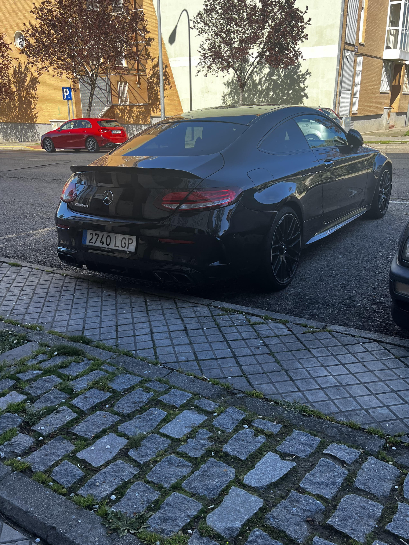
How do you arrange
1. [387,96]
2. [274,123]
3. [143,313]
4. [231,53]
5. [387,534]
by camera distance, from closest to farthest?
1. [387,534]
2. [143,313]
3. [274,123]
4. [231,53]
5. [387,96]

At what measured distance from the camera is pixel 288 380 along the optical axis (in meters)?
3.07

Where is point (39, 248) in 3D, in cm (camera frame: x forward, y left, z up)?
(637, 201, 29)

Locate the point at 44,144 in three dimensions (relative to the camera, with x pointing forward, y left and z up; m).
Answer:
(24.44, 7.43, 5.95)

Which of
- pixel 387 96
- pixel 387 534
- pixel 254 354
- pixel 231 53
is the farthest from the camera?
pixel 387 96

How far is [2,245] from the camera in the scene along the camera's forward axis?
6552 mm

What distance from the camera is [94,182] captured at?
4.35 metres

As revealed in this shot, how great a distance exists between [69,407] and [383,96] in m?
33.3

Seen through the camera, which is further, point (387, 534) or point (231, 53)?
point (231, 53)

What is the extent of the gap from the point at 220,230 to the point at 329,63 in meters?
24.0

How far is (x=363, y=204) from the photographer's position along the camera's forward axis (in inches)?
258

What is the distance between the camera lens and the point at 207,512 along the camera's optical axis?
212 cm

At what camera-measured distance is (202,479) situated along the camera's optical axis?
7.54 ft

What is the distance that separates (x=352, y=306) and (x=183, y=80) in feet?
93.1

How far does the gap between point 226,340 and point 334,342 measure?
732 millimetres

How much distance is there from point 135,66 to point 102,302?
30.9 meters

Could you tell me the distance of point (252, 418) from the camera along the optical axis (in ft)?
8.93

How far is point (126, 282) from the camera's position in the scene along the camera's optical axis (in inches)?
193

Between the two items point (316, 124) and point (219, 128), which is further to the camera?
point (316, 124)

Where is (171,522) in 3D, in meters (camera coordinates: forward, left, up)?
(2.07, 0.13, -1.00)

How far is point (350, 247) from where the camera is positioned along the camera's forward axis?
606cm

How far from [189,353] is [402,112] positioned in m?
36.9

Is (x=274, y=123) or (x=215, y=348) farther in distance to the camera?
(x=274, y=123)
